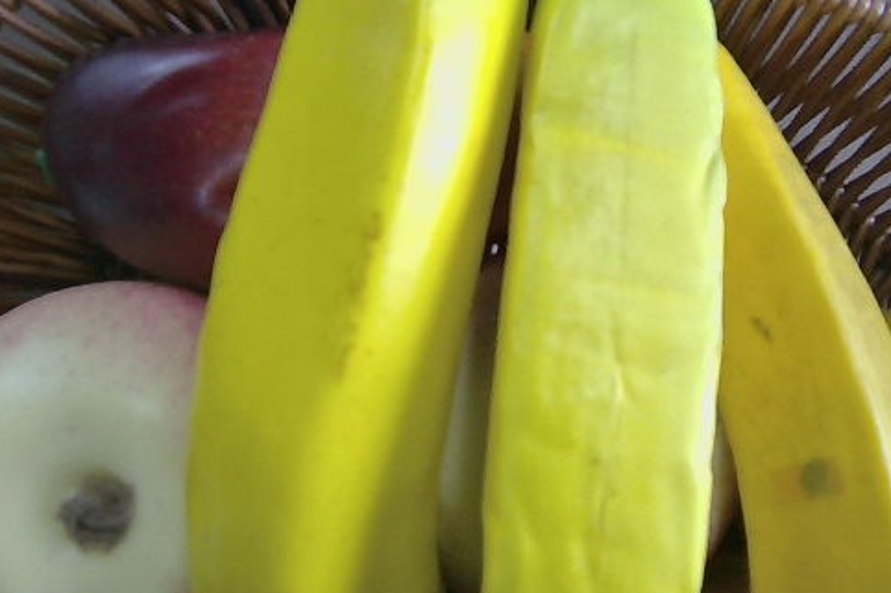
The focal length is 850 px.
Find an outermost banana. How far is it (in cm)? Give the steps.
Location: (363, 204)
Edges: (222, 243), (473, 277)
Size in pixels = √((473 − 222)² + (277 − 243)²) = 253 px
Physical size ≈ 4.1 cm
Depth = focal length × physical size / size in pixels = 850 × 4.1 / 253 = 13.8 cm
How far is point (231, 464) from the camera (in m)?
0.130
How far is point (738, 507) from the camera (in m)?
0.156
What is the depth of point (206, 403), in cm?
13.4
